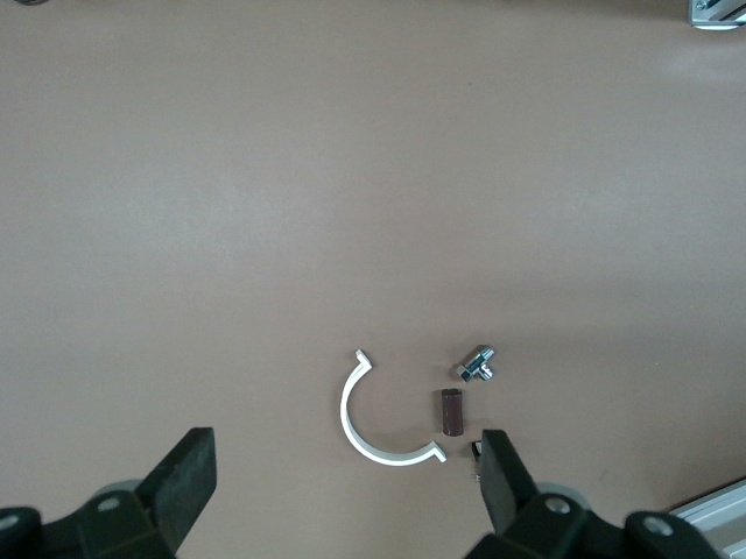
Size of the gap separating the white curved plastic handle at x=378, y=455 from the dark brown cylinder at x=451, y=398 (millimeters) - 22 mm
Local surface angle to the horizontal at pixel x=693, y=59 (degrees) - 0 degrees
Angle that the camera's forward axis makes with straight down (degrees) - 4 degrees
